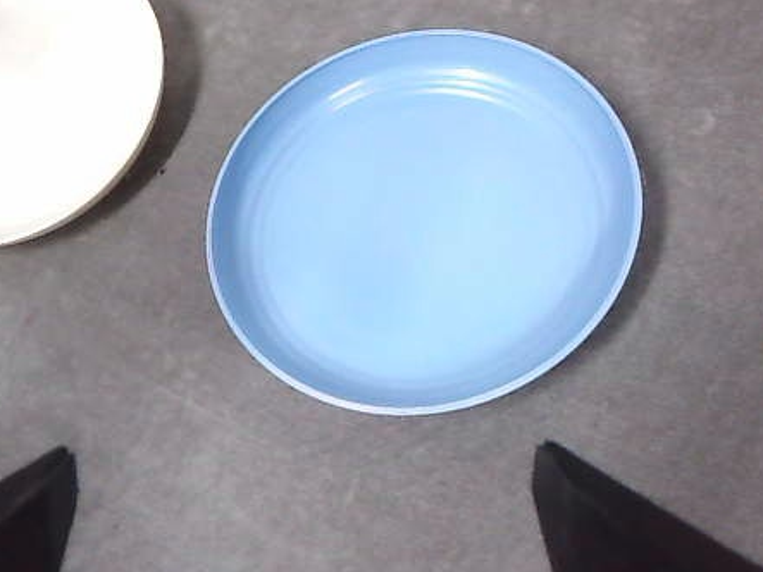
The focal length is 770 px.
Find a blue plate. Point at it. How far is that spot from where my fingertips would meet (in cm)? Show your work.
Where the fingertips would meet: pixel (311, 470), depth ≈ 12.3 cm
Blue plate: pixel (426, 216), depth ≈ 37.9 cm
Forward = object depth - fingertip depth = 37.9 - 12.3 = 25.6 cm
Right of the fingertips ≈ 5.8 cm
Down from the fingertips ≈ -6.3 cm
Total distance = √(forward² + right² + down²) = √(25.6² + 5.8² + (-6.3)²) = 27.0 cm
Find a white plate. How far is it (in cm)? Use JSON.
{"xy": [7, 97], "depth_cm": 48.9}
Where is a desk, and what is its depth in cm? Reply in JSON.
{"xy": [171, 526], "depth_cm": 35.5}
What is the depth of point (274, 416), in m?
0.364
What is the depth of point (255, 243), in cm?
39.3
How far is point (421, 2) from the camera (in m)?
0.439
